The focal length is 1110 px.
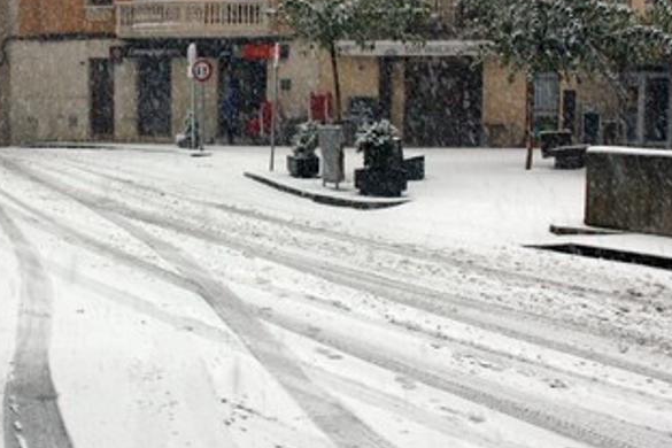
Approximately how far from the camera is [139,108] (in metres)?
35.9

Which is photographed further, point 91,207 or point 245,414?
point 91,207

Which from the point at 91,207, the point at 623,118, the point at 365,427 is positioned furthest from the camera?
the point at 623,118

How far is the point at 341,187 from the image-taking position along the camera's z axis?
19.1 meters

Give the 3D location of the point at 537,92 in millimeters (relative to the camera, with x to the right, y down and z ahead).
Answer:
(5880, -3897, 33573)

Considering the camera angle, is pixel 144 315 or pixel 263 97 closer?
pixel 144 315

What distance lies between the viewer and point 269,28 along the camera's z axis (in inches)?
1349

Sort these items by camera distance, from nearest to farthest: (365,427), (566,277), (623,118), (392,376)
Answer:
(365,427) < (392,376) < (566,277) < (623,118)

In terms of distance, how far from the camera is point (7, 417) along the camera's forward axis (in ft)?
18.2

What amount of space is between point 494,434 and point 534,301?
12.8ft

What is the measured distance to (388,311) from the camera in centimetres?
884

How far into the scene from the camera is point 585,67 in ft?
76.2

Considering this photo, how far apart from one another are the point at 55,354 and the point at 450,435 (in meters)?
2.63

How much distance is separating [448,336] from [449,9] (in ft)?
87.6

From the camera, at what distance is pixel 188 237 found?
12733mm

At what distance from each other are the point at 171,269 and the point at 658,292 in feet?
14.3

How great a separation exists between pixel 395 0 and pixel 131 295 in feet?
53.3

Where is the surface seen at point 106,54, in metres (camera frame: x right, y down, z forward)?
(-7.65, -5.67, 36.24)

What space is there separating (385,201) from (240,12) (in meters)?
18.7

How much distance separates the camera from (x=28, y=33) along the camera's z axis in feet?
121

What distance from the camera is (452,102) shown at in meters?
34.6

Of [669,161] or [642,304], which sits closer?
[642,304]

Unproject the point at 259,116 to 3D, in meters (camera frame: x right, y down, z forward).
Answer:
(-2.43, -3.41, 34.98)
